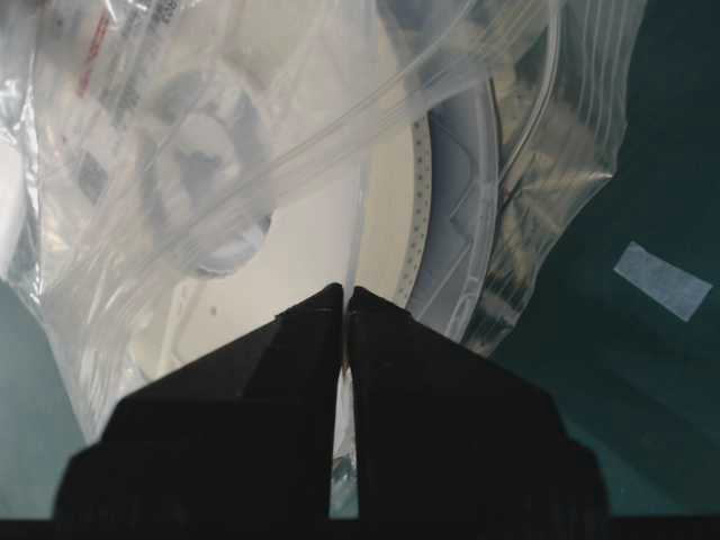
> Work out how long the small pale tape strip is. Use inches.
0.7
